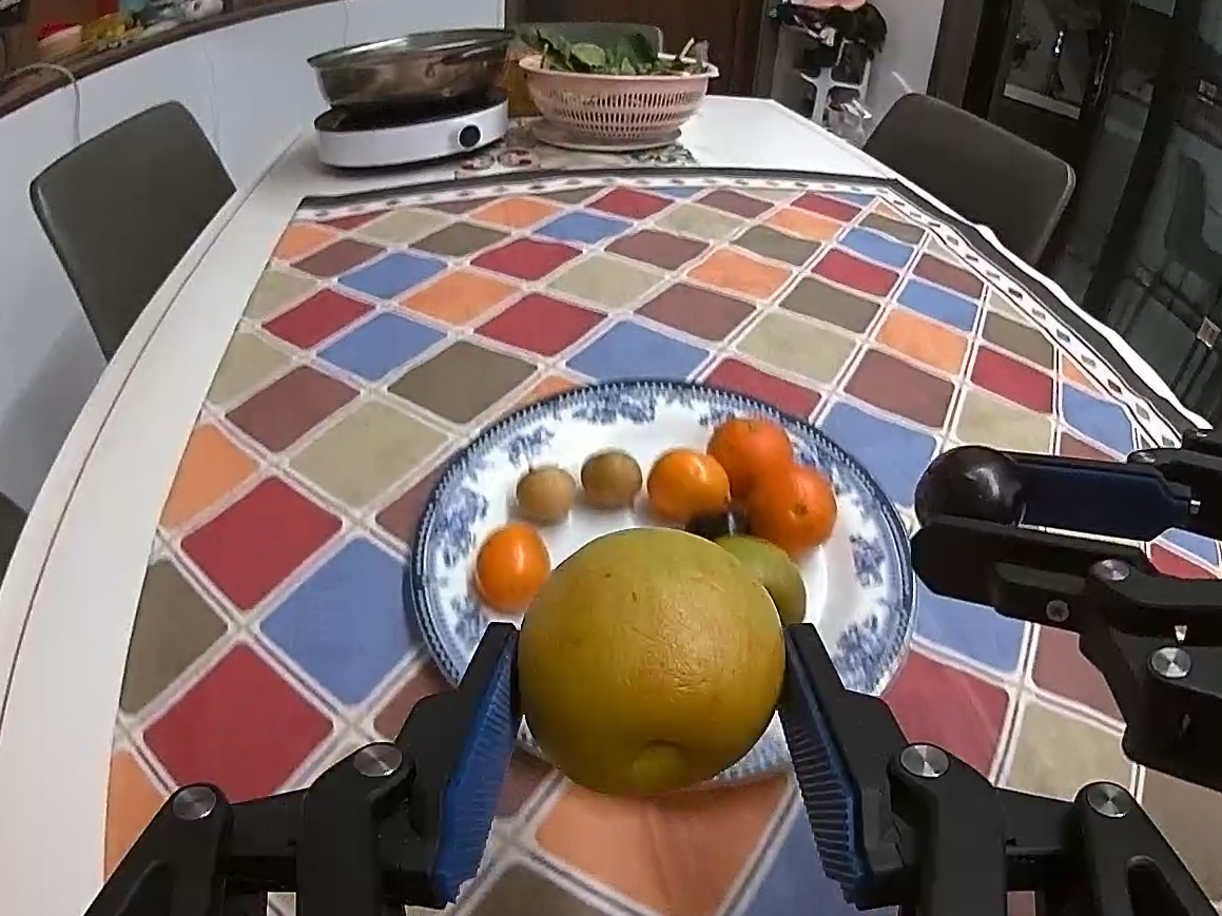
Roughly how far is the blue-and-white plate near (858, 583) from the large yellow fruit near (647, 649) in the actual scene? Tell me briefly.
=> Roughly 20 centimetres.
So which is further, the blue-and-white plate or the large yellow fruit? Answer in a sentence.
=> The blue-and-white plate is more distant.
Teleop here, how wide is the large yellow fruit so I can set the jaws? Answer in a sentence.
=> I'd put it at 5 centimetres.
